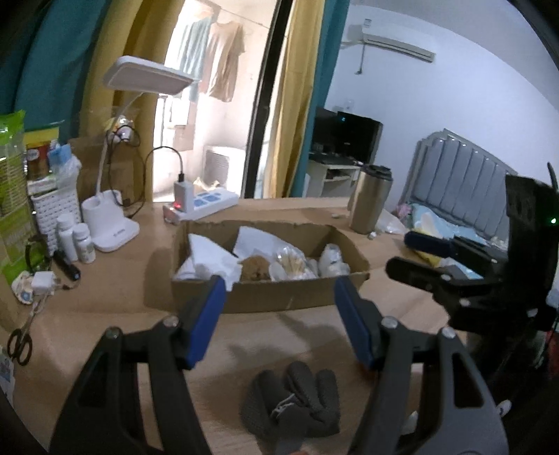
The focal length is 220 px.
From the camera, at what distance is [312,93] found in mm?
1031

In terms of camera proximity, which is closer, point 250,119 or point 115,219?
point 115,219

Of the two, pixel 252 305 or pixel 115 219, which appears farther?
pixel 115 219

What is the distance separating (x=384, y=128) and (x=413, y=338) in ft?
7.568

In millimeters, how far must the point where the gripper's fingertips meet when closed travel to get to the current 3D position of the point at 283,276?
113

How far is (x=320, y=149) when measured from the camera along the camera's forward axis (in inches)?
70.03

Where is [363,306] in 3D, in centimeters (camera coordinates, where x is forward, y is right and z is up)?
(8.7, 3.9, -3.6)

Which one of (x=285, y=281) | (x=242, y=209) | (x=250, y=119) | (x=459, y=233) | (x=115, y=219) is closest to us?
(x=285, y=281)

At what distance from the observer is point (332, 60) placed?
52.57 inches

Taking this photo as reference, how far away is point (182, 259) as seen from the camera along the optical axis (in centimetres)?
29.0

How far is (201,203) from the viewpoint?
45.6 centimetres

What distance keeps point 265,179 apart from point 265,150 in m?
0.228

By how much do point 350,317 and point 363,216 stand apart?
450mm

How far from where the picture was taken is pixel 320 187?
142.1 cm

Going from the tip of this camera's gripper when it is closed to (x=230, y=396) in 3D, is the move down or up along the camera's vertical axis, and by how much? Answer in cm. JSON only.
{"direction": "down", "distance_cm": 13.2}

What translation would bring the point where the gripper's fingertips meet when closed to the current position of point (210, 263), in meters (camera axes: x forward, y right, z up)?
(0.116, -0.081, -0.009)

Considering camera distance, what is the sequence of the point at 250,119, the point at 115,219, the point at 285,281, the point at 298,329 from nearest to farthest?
the point at 285,281 → the point at 298,329 → the point at 115,219 → the point at 250,119

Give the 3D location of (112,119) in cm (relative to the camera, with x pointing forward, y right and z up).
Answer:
(31.5, -35.7, 22.9)

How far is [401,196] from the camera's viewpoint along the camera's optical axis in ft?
6.533

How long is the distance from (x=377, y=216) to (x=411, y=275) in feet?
1.324

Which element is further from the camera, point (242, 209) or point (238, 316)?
point (242, 209)

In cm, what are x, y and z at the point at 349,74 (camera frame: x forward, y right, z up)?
(178.3, 76.3, 162.5)

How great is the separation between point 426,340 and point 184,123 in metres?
2.666

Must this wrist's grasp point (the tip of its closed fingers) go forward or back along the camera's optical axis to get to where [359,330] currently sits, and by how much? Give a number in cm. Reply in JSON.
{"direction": "back", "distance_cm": 5.4}

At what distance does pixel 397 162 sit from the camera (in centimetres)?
190.8

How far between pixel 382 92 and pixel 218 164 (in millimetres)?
2008

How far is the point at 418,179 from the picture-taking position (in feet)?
5.976
